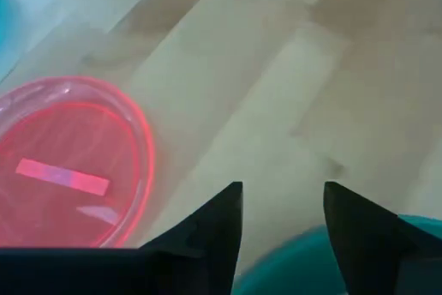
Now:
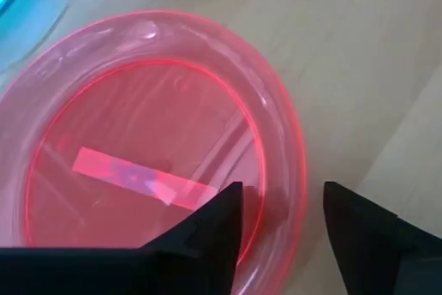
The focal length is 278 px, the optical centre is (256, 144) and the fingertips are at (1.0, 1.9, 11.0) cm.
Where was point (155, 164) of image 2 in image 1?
[72, 167]
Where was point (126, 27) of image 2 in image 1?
[52, 85]
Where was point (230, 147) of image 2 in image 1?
[120, 157]
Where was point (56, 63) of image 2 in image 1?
[6, 106]
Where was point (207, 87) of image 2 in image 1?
[104, 120]
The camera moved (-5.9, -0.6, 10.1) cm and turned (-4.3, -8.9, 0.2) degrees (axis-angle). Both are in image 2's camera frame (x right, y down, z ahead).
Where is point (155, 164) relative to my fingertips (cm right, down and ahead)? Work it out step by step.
In image 1: (72, 167)
Lens distortion: small, but the shift is too small to rely on once the turn is undone
Estimated depth: about 13.1 cm
Right of the camera = (x - centre x) * depth / focal length = (155 - 256) * 13.1 / 278 = -4.8 cm
Down from the camera = (y - centre y) * depth / focal length = (164 - 144) * 13.1 / 278 = 0.9 cm
Offset = (right, down, depth) - fingertips = (-4.8, 0.9, 13.1) - (1.0, 1.9, 11.0) = (-5.8, -1.0, 2.1) cm
Between the fingers? no
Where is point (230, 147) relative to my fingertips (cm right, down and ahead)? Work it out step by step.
In image 1: (120, 157)
Lens distortion: small
Without the rotation = (120, 157) rotated by (4.3, 8.9, -0.2) degrees = (170, 136)
Shift in x = 170 - 230 = -60 px
Pixels from centre = 170 - 256 = -86 px
Depth = (focal length * move right - pixels from centre * move ahead) / shift = (278 * (-5.9) - (-86) * 10.1) / (-60) = (-1640.2 - (-868.6)) / (-60) = -771.6 / (-60) = 12.9 cm
Right of the camera = (x - centre x) * depth / focal length = (230 - 256) * 12.9 / 278 = -1.2 cm
Down from the camera = (y - centre y) * depth / focal length = (147 - 144) * 12.9 / 278 = 0.1 cm
Offset = (right, down, depth) - fingertips = (-1.2, 0.1, 12.9) - (1.0, 1.9, 11.0) = (-2.2, -1.8, 1.9) cm
Between the fingers? no
